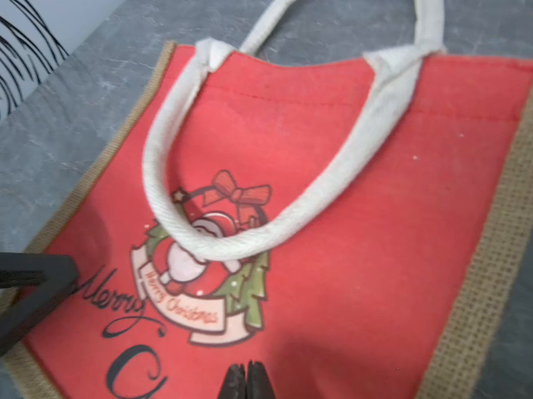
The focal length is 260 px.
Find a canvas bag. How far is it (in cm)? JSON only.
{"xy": [331, 305], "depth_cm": 12.3}
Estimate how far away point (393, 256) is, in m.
0.12
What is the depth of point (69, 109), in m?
0.28
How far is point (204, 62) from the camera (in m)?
0.19
